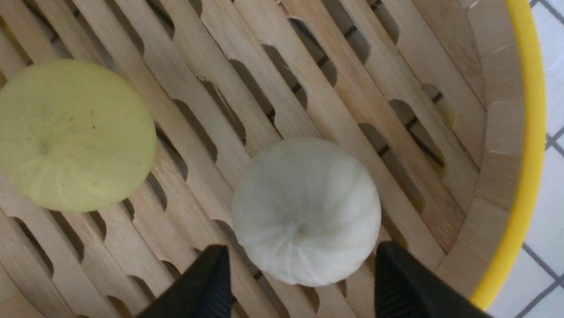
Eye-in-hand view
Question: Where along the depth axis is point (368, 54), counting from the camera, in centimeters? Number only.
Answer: 17.7

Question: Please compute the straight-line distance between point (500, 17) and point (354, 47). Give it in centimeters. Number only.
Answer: 5.4

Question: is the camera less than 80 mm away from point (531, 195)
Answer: no

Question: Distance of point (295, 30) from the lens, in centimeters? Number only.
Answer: 17.9

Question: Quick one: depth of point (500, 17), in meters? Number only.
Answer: 0.142

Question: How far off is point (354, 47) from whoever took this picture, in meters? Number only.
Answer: 0.178

